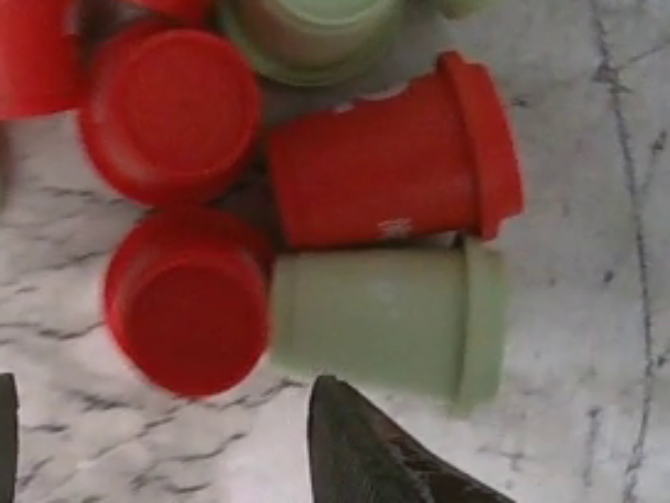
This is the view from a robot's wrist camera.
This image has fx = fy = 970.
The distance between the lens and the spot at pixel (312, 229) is 0.183 m.
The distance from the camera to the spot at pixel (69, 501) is 0.199 m.
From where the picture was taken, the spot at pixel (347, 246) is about 0.189 m away.
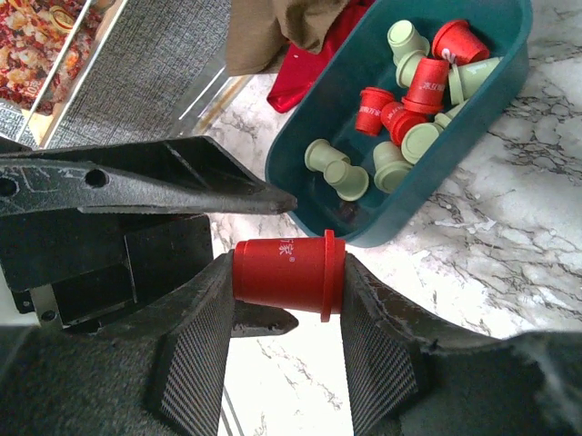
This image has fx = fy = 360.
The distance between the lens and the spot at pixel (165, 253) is 0.198 m.
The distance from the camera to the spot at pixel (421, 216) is 0.318 m.
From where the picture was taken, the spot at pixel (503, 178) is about 0.281 m away.
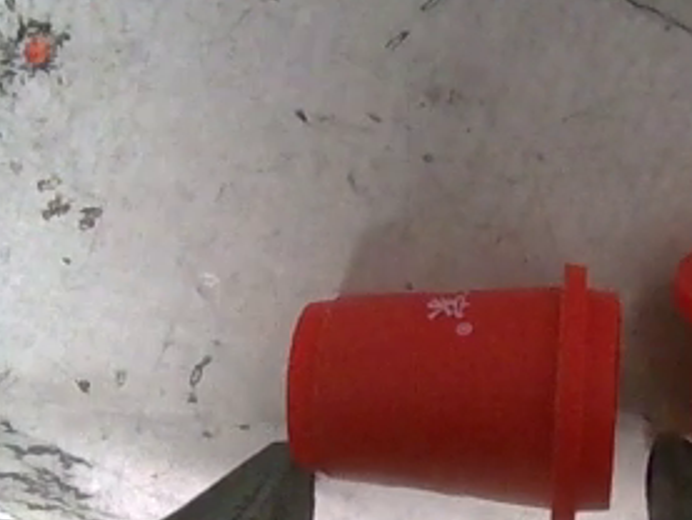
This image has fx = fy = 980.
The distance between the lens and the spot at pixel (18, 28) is 0.145 m.
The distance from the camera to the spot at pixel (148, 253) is 0.150 m.
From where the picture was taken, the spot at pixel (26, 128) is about 0.147 m away.
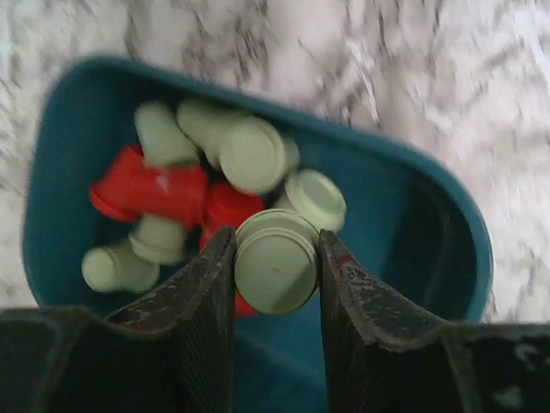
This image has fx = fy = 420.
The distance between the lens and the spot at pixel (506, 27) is 0.194 m.
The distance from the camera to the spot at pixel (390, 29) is 0.216 m.
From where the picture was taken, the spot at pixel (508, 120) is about 0.199 m away.
